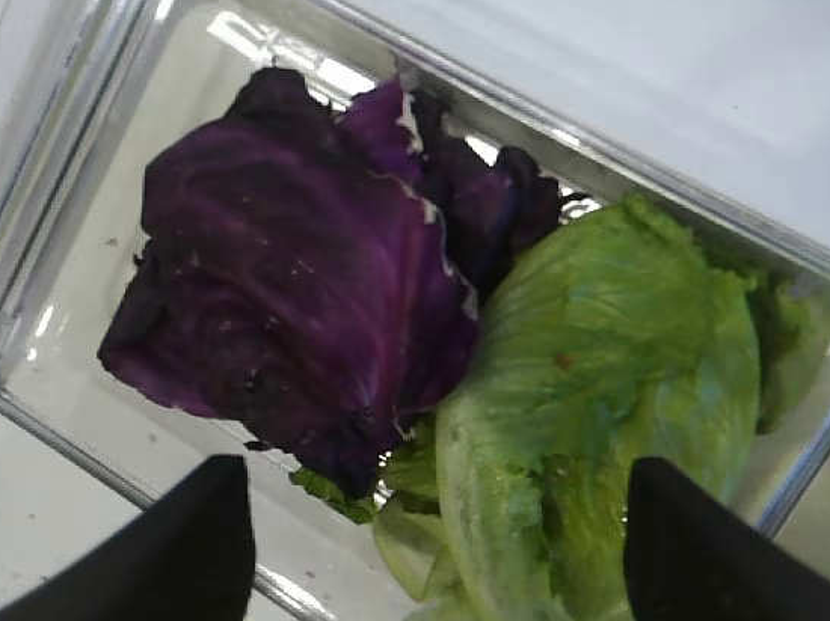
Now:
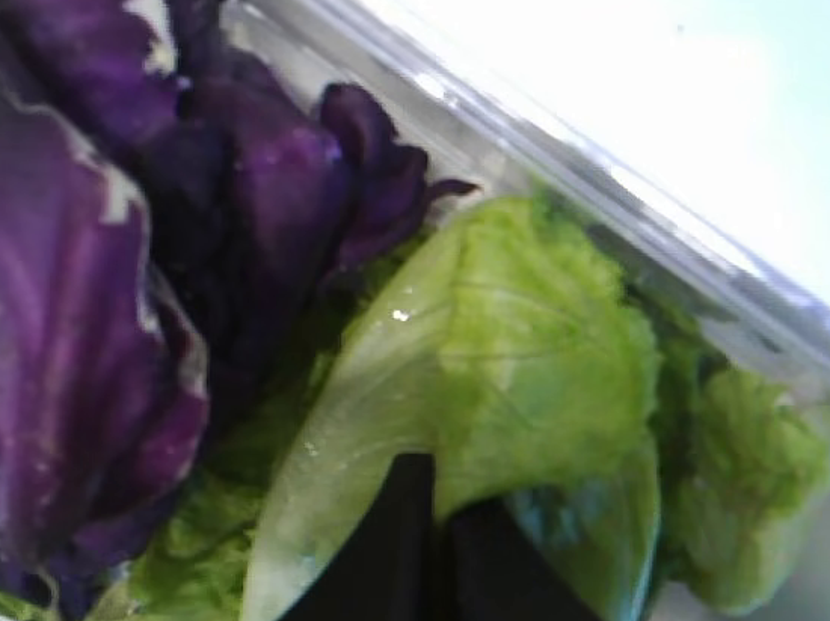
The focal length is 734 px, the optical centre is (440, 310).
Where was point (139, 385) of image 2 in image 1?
[443, 307]
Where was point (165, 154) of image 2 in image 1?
[439, 190]
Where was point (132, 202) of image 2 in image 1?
[436, 213]
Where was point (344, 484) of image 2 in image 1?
[551, 366]
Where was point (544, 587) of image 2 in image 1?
on the gripper
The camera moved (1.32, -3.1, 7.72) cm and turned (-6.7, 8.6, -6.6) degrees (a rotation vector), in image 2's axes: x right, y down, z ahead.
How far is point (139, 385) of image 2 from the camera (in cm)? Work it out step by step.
In image 1: (443, 307)
Lens distortion: small
Without the rotation = (443, 307) rotated by (6.7, -8.6, 6.6) degrees = (337, 214)
Shift in x = 337 − 139 = 198 px
Pixels from centre = 337 − 440 = -103 px
Depth = (focal length × move right − pixels from centre × move ahead) / shift = (734 × 1.32 − (-103) × 7.72) / 198 = (968.88 − (-795.16)) / 198 = 1764.04 / 198 = 8.9 cm
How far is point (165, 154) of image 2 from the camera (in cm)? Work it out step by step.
In image 1: (439, 190)
Lens distortion: small
Without the rotation = (439, 190) rotated by (6.7, -8.6, 6.6) degrees = (346, 92)
Shift in x = 346 − 165 = 181 px
Pixels from centre = 346 − 440 = -94 px
Depth = (focal length × move right − pixels from centre × move ahead) / shift = (734 × 1.32 − (-94) × 7.72) / 181 = (968.88 − (-725.68)) / 181 = 1694.56 / 181 = 9.4 cm
